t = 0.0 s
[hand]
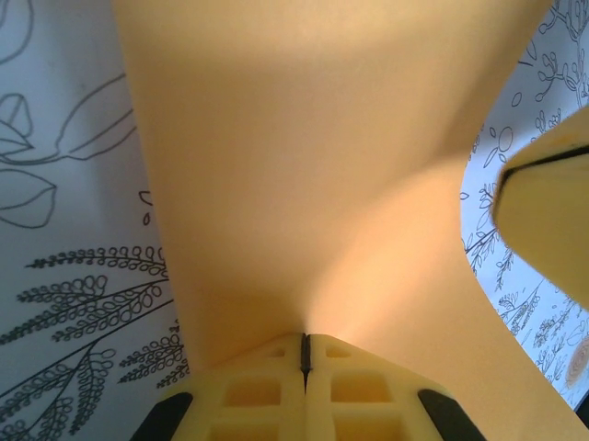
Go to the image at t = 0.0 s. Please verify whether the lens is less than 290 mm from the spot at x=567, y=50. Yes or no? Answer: yes
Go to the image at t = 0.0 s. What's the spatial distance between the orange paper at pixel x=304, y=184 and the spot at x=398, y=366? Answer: 44 mm
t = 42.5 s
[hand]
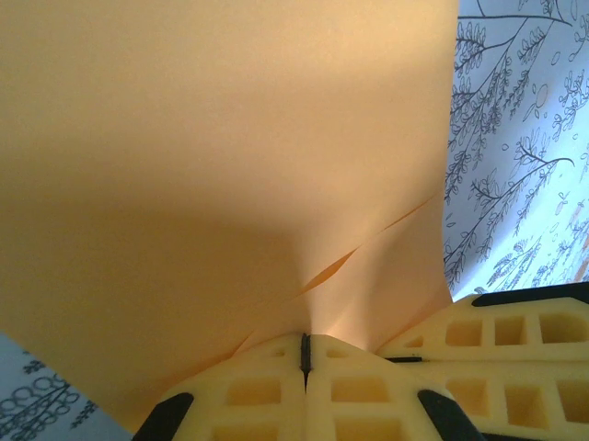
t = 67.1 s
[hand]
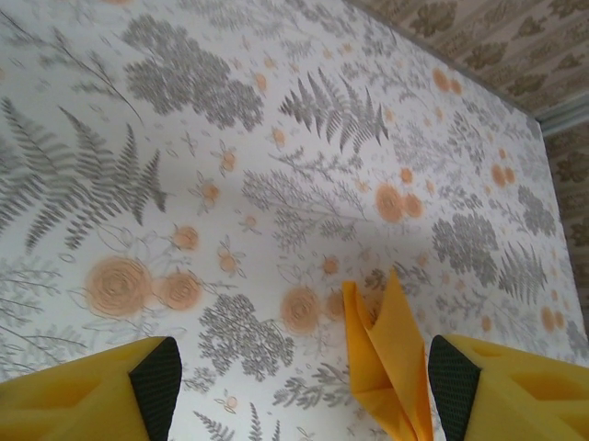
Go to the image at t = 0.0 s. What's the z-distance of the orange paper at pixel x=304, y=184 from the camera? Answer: 83 mm
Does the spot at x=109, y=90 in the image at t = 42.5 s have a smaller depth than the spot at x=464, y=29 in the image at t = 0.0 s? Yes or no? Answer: yes
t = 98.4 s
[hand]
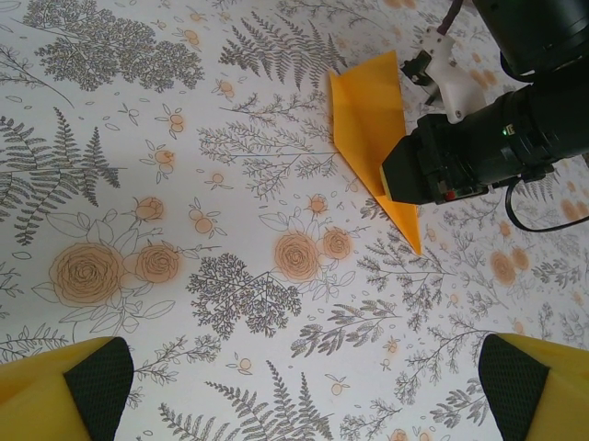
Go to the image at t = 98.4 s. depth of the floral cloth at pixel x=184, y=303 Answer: 240 mm
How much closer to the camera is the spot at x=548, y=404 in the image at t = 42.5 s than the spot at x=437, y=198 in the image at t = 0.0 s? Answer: 36 mm
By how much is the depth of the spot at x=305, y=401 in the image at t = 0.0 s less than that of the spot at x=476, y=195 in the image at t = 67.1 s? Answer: 467 mm
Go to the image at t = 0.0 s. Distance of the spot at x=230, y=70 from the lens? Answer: 67 mm
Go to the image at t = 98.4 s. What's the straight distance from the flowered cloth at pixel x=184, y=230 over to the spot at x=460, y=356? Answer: 271 mm
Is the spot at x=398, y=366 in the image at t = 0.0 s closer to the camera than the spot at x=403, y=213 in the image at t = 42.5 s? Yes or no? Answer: yes
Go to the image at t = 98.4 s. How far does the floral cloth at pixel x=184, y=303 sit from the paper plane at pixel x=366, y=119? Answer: 260 mm
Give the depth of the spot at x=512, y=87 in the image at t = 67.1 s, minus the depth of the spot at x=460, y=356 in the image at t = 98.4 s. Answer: 368 mm
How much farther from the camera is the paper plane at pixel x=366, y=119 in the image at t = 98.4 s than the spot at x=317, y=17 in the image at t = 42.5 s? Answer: 312 mm
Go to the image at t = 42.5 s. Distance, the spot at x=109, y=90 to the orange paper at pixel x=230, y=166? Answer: 22 mm
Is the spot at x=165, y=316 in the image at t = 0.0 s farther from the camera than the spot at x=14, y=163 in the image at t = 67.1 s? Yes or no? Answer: no
